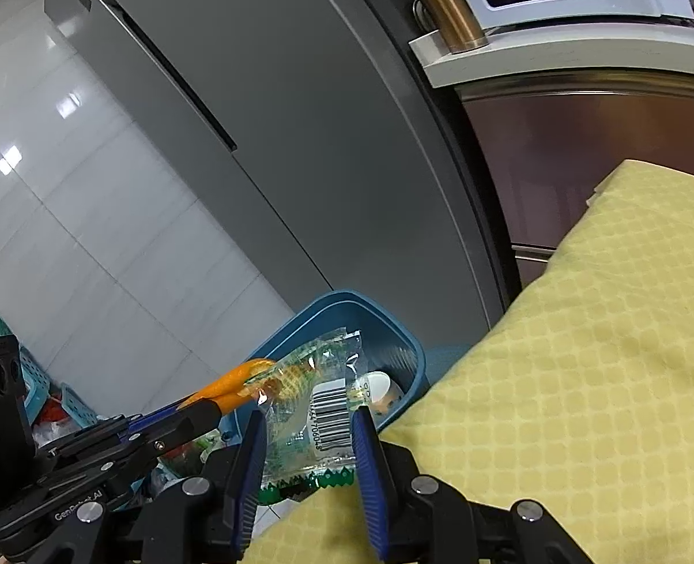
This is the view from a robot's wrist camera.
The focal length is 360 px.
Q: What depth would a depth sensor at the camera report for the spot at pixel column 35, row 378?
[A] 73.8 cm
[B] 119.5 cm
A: A
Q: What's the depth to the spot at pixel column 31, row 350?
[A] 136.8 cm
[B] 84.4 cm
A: B
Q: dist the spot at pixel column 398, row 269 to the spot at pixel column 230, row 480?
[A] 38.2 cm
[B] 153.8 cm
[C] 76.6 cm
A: C
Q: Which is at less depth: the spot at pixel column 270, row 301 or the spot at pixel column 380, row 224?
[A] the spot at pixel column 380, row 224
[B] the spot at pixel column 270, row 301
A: A
